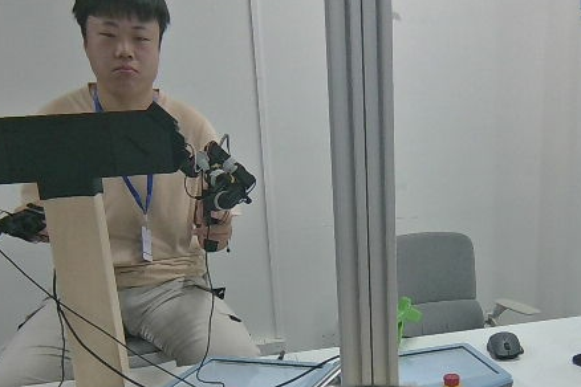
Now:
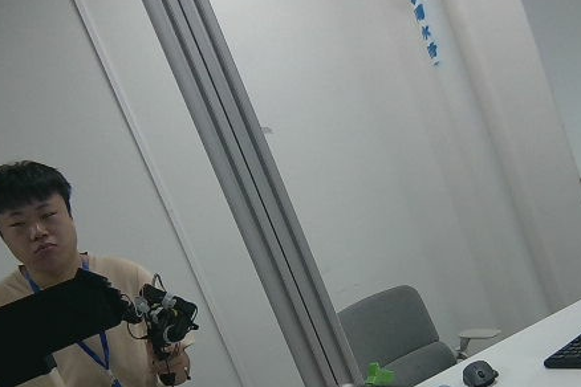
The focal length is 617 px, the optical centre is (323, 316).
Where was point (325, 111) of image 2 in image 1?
[449, 27]
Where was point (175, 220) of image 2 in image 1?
[260, 89]
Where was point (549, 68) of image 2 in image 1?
out of view
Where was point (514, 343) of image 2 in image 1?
[549, 328]
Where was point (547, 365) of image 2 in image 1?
[575, 360]
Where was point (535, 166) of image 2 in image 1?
out of view
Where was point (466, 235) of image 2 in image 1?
[541, 205]
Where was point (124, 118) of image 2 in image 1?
out of view
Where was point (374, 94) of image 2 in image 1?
[505, 26]
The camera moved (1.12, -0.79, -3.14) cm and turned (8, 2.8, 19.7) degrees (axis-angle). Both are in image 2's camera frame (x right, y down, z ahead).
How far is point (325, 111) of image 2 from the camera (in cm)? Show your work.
Same point in image 1: (449, 27)
Lens distortion: small
With the camera's turn undone = (449, 27) rotated by (-8, -2.8, -19.7) degrees = (328, 107)
Disparity in y = 107 − 111 = -4 px, too small to triangulate
Depth ≈ 275.6 cm
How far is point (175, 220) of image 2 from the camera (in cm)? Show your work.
Same point in image 1: (260, 89)
Lens distortion: small
With the camera's turn undone = (260, 89) rotated by (-8, -2.8, -19.7) degrees = (176, 218)
Disparity in y = 218 − 220 = -2 px, too small to triangulate
Depth ≈ 253.8 cm
